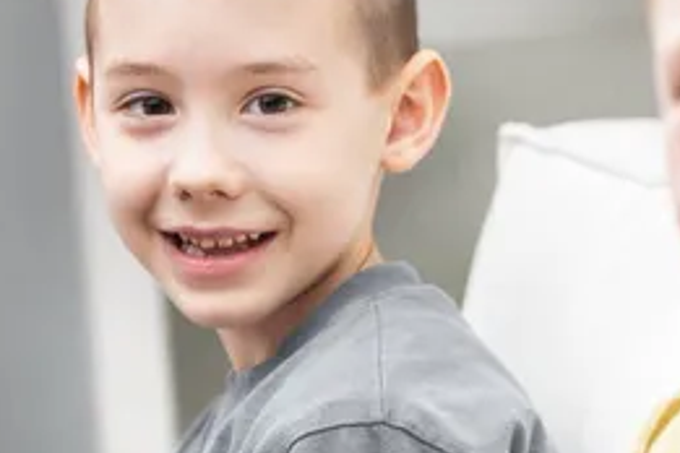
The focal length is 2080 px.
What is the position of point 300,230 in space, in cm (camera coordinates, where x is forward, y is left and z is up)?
(113, 2, 0)

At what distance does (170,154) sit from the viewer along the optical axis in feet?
3.70

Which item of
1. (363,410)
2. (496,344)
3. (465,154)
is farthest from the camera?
(465,154)

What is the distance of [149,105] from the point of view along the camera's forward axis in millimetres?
1146

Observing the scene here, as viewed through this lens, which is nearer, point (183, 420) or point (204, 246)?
point (204, 246)

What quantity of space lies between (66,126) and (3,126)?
0.32 ft

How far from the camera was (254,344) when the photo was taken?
121cm

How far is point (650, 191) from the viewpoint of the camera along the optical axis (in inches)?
50.3

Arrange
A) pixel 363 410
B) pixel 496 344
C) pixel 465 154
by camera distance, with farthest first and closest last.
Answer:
pixel 465 154
pixel 496 344
pixel 363 410

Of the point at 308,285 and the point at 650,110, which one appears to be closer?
the point at 308,285

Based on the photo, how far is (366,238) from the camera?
1196mm

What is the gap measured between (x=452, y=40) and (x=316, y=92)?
78 cm

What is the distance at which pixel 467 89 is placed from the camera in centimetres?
189

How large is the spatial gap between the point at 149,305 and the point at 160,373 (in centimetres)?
7

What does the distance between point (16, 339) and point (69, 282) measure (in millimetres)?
113

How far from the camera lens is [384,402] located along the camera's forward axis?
105 centimetres

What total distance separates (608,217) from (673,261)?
0.11m

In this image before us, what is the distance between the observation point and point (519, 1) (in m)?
1.90

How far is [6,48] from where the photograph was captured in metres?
2.06

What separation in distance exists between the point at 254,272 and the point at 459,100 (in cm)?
78

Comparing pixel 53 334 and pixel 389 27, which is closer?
pixel 389 27

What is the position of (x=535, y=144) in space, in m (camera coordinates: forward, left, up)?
(1.46, -0.14, 0.06)

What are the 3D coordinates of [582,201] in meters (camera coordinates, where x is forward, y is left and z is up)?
(1.34, -0.16, 0.02)
